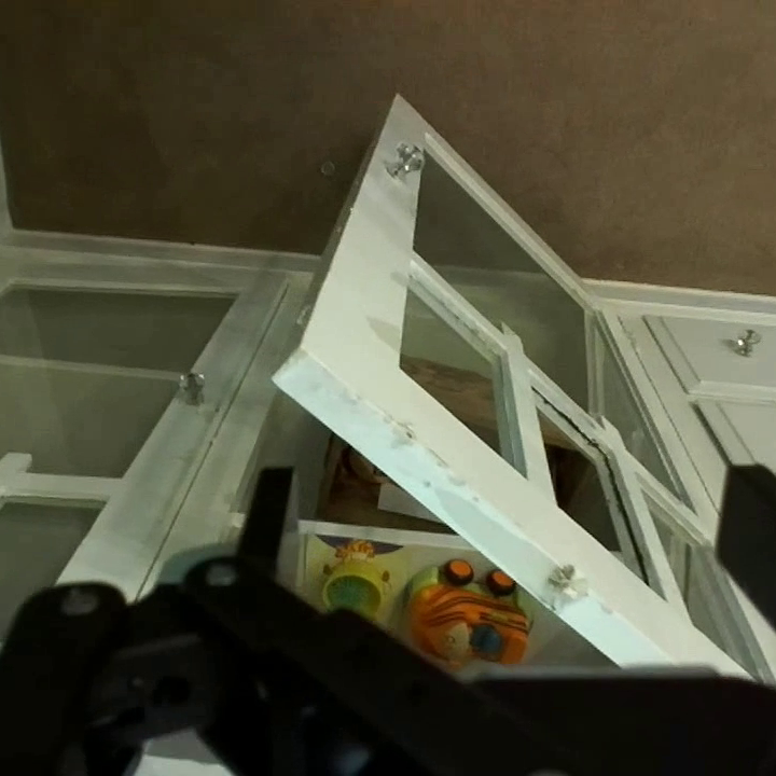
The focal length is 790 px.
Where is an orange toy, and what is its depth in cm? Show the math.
Pixel: (468, 618)
Endpoints: (409, 615), (522, 609)
Apparent size = √((522 − 409)² + (615 − 609)²) = 113 px
Actual size ≈ 10.5 cm
Distance from the camera = focal length × actual size / apparent size = 790 × 10.5 / 113 = 73.4 cm
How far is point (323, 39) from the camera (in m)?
1.188
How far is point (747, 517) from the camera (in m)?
0.149
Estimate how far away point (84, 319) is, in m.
1.159
